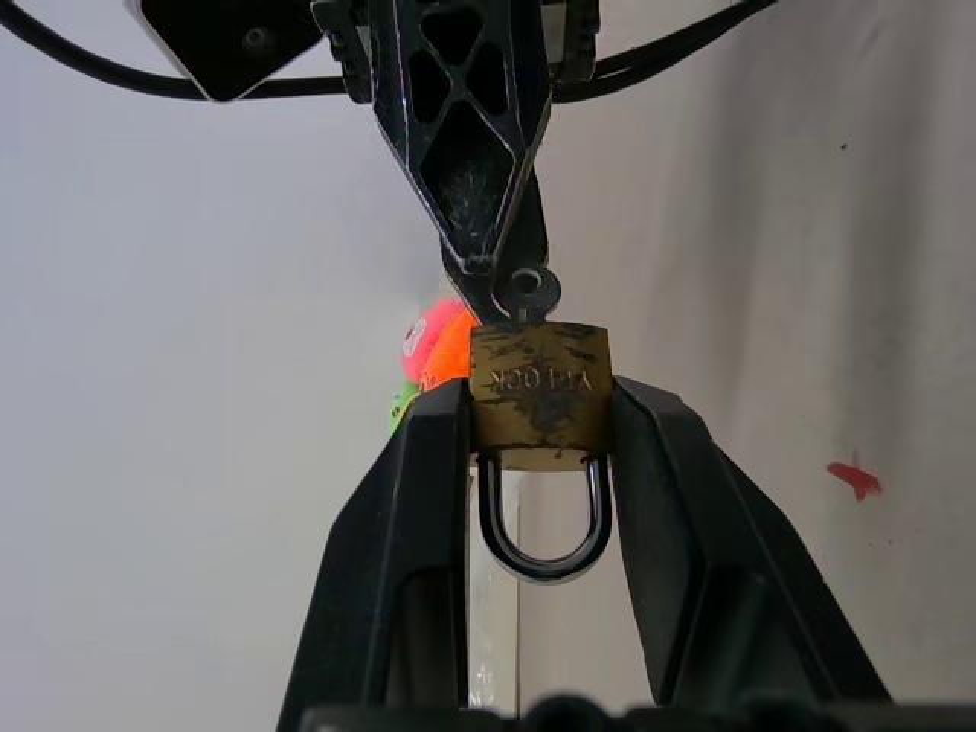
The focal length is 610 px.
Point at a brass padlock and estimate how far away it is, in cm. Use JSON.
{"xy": [540, 385], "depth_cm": 9.4}
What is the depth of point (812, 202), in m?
0.18
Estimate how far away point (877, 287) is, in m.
0.15
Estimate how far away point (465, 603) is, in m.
0.07
